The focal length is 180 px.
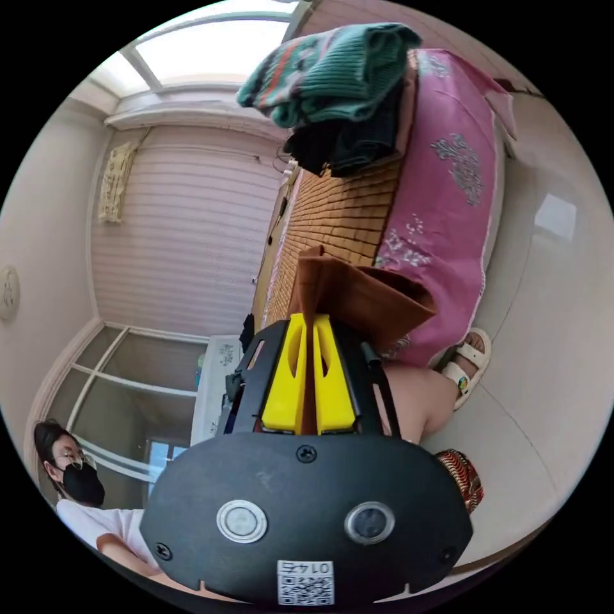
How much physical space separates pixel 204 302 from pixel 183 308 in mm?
335

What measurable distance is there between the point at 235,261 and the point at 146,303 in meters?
1.416

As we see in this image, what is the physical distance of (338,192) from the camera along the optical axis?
0.428 metres

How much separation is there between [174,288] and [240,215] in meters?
1.242

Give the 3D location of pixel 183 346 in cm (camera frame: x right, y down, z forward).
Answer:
(-179.5, 49.2, 224.5)

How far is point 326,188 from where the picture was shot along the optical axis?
1.672 ft

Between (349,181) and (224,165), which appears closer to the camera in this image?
(349,181)

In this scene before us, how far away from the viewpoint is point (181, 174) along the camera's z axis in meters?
1.362

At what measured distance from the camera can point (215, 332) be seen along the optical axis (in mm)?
2435

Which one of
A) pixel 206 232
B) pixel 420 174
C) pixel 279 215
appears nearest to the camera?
pixel 420 174

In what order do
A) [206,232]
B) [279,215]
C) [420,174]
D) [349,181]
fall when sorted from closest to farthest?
[420,174] < [349,181] < [279,215] < [206,232]

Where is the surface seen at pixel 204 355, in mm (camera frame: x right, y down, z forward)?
(-1426, 584, 2231)

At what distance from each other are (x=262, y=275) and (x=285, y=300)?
1.133m

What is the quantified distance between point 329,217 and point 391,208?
0.831 feet

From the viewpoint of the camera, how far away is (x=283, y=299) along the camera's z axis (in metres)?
0.856

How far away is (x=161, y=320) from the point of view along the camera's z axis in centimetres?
205.7

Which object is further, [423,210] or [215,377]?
[215,377]

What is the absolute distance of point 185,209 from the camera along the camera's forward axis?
158.6 cm

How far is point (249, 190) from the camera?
5.693 ft

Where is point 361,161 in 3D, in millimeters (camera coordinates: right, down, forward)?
(93, -257, 232)

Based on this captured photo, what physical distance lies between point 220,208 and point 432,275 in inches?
87.66

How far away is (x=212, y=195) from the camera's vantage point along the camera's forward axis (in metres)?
1.627
